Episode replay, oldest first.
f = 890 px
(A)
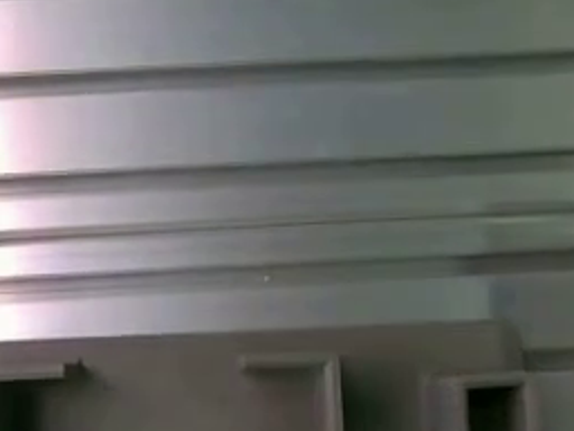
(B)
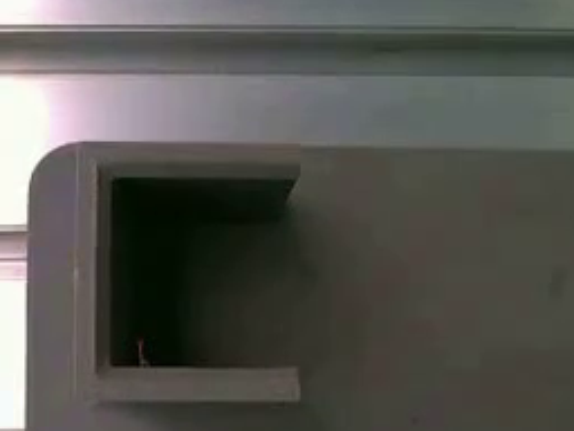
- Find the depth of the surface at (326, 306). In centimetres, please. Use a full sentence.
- Looking through the camera, the surface at (326, 306) is about 17.0 centimeters away.
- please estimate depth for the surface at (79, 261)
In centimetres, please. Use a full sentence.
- The surface at (79, 261) sits 12.7 centimeters from the camera.
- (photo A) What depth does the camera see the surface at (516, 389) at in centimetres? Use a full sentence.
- The camera sees the surface at (516, 389) at a depth of 31.3 centimeters.
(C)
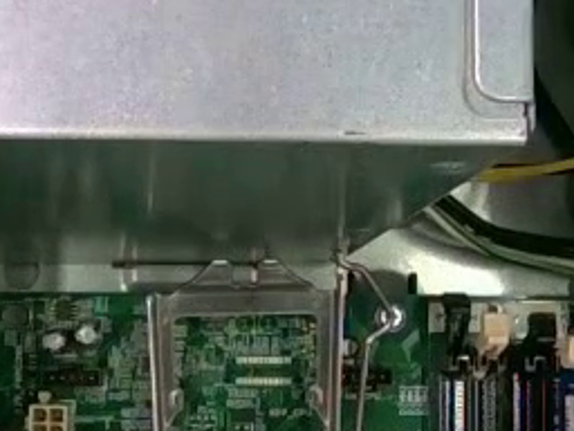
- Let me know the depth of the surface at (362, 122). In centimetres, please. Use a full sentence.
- The surface at (362, 122) lies at roughly 10.5 centimeters from the camera.
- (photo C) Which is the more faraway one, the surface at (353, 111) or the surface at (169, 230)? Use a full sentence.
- When the surface at (353, 111) and the surface at (169, 230) are compared by camera distance, the farther is the surface at (169, 230).
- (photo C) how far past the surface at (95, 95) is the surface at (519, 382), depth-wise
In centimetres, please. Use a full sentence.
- The offset in depth of the surface at (519, 382) relative to the surface at (95, 95) is 13.7 centimeters.
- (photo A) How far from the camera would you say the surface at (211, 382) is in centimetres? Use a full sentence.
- The depth of the surface at (211, 382) is 33.3 centimeters.
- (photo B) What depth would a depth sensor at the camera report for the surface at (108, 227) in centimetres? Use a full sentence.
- The distance from the camera to the surface at (108, 227) is 13.0 centimeters.
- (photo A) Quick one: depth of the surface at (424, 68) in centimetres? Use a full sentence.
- In camera coordinates, the surface at (424, 68) has a depth of 37.0 centimeters.
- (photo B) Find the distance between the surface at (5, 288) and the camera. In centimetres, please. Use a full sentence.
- From where the picture was taken, the surface at (5, 288) is about 17.0 centimeters away.
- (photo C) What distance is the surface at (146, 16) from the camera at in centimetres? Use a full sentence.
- The depth of the surface at (146, 16) is 10.4 centimeters.
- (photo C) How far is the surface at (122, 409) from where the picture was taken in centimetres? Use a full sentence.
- The surface at (122, 409) is at a depth of 23.4 centimeters.
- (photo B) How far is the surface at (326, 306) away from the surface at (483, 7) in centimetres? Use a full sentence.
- As the crow flies, the surface at (326, 306) to the surface at (483, 7) is 7.0 centimeters.
